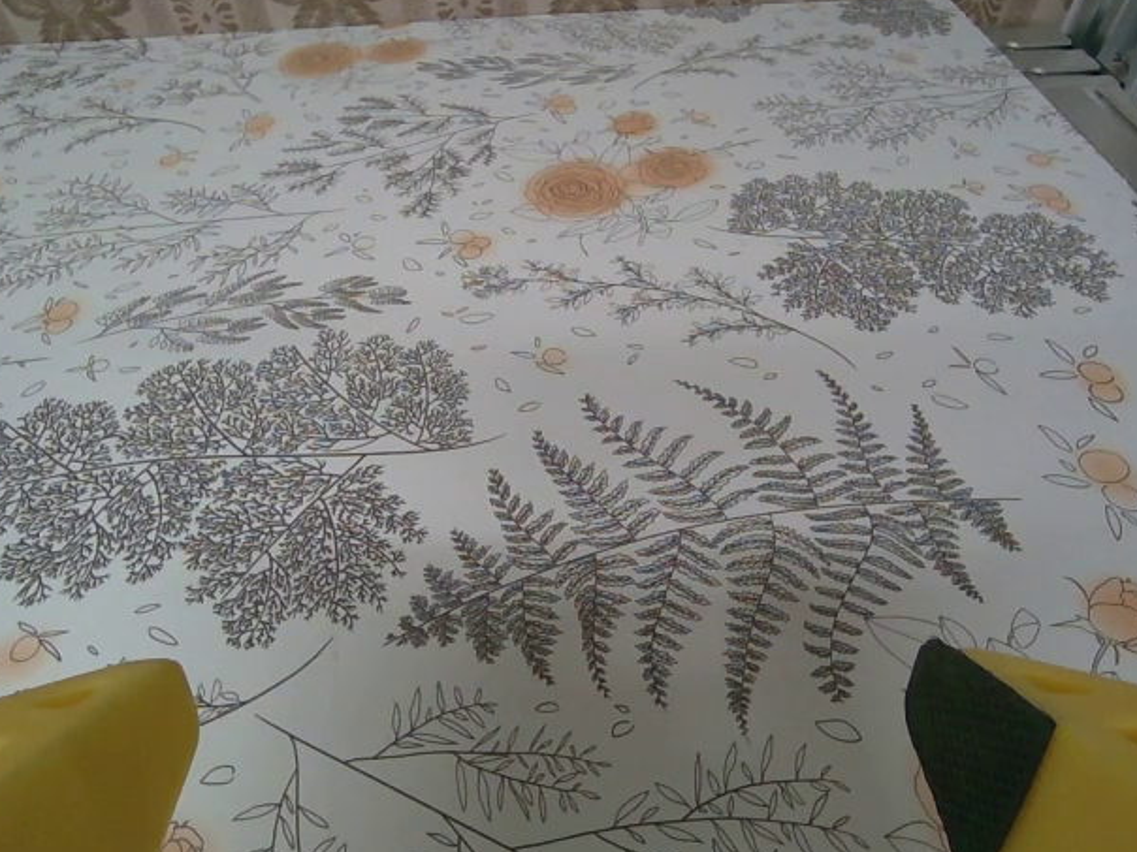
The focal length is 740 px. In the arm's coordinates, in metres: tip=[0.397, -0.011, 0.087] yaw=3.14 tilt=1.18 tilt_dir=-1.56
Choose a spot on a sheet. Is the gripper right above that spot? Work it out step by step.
Sheet: at (546, 401)
Going straight down, the gripper lands at: (572, 829)
Error right in the image ≈ -0.003 m
Error up in the image ≈ 0.115 m
Image right, in the arm's axes = (cos(yaw), sin(yaw)) = (cos(3.14), sin(3.14)) = (-1.000, 0.002)
Image up, in the arm's axes = (-sin(yaw), cos(yaw)) = (-0.002, -1.000)
Move = error right × image right + error up × image up = -0.003 × (-1.000, 0.002) + 0.115 × (-0.002, -1.000) = (0.003, -0.115) m
Goal = tip + move = (0.397, -0.011) + (0.003, -0.115) = (0.400, -0.126) m
Length of the move = √(0.003² + (-0.115)²) = 0.115 m
Lined up (within 0.02 m)? 0.115 ≥ 0.02, so no
